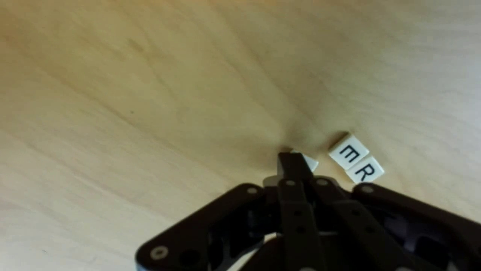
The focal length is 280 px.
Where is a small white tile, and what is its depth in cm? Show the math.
Location: (348, 151)
Opposite edges: (336, 162), (360, 142)
Apparent size = √((360 − 336)² + (162 − 142)²) = 31 px
True size ≈ 1.9 cm
Distance = focal length × true size / apparent size = 280 × 1.9 / 31 = 17.2 cm
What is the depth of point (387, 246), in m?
0.079
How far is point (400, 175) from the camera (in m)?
0.184
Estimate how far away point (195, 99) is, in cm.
15.4
